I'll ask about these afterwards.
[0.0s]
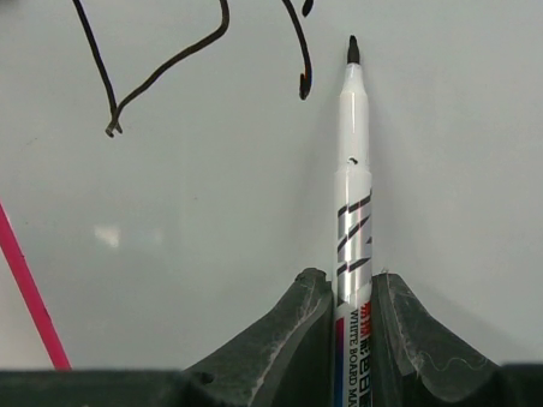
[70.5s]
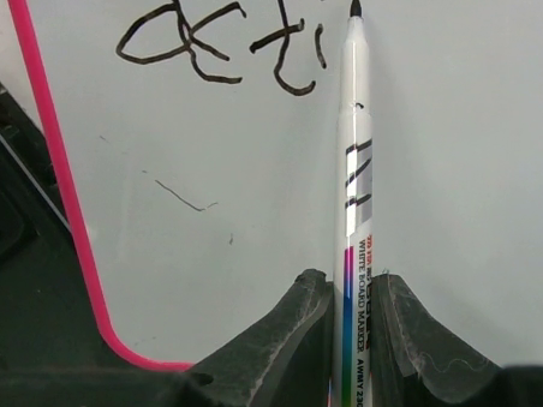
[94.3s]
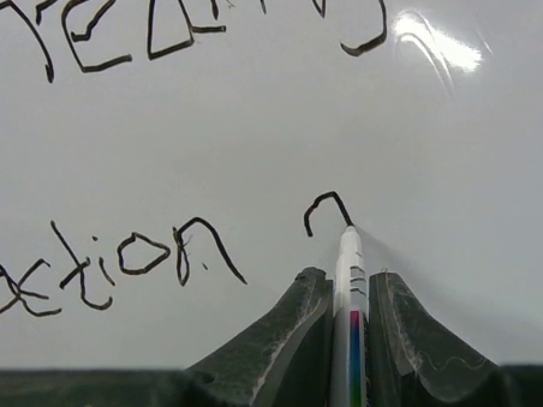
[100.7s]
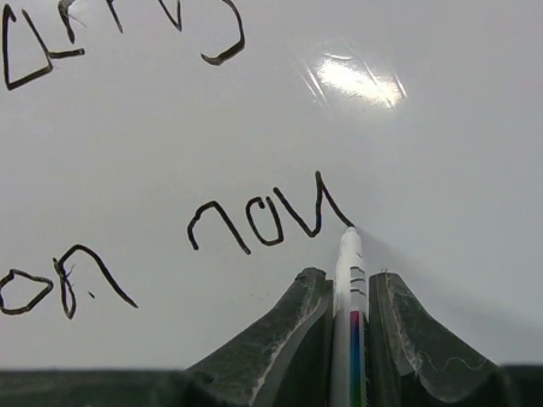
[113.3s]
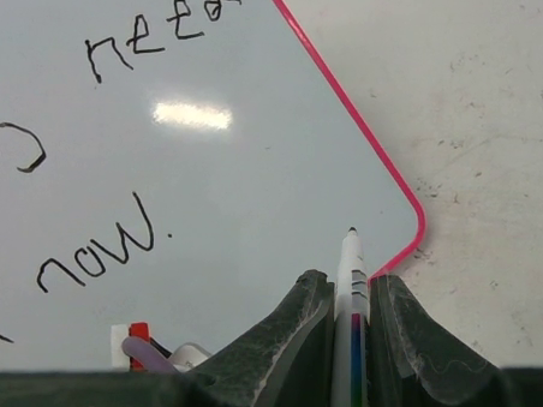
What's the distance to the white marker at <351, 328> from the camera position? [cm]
12.0 cm
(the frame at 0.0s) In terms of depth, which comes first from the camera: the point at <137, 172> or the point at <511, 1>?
The point at <511, 1>
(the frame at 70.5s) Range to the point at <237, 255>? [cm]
20.7 cm
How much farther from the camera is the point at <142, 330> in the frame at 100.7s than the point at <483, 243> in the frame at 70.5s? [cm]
3.9 cm
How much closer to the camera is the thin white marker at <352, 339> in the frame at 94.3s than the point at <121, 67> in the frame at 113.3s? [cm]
23.3 cm
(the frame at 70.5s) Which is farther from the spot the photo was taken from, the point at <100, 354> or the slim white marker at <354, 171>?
The point at <100, 354>
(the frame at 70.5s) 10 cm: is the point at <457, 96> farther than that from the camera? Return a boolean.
True
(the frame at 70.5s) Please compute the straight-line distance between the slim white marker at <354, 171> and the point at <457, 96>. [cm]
5.6 cm
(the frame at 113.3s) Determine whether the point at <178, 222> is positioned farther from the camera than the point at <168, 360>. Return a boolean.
True
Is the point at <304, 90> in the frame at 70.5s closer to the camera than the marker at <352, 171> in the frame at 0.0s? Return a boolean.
False
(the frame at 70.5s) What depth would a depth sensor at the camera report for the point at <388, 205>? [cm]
18.7 cm
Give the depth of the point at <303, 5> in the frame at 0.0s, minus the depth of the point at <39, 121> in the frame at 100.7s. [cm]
-8.1 cm
